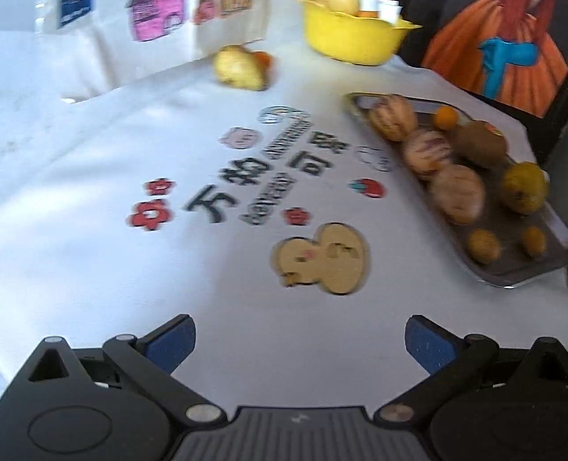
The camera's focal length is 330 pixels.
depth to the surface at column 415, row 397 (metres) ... 0.063
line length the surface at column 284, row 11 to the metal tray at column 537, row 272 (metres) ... 0.544
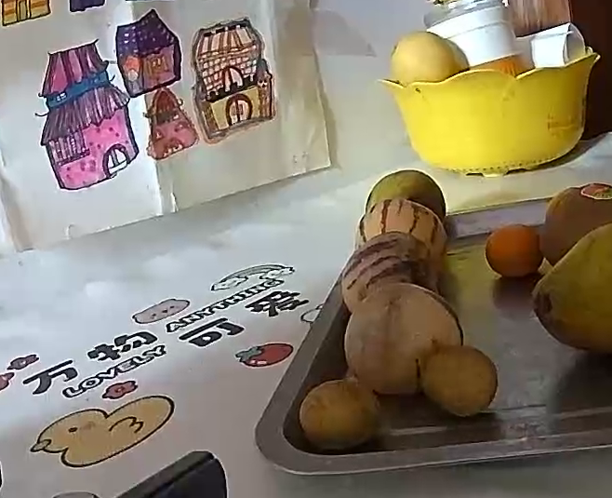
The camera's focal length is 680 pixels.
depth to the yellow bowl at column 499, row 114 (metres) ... 0.572
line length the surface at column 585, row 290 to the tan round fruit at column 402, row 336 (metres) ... 0.073
